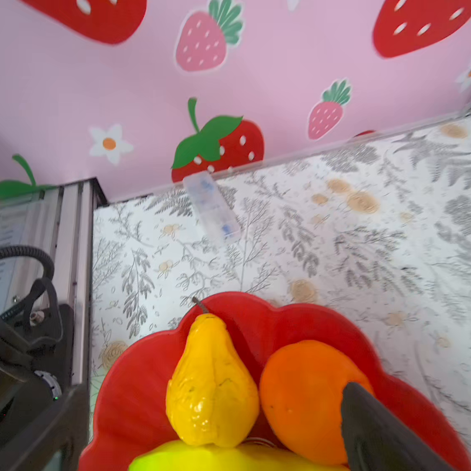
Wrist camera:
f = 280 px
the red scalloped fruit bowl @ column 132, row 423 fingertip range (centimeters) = 15.7
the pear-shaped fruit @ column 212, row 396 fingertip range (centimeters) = 10.5
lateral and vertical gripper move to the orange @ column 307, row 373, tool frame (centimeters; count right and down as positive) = 6.4, 7.2
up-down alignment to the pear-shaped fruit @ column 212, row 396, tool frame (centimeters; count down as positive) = 8.5
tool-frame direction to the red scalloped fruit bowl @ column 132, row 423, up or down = down
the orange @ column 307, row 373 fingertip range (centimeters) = 11.7
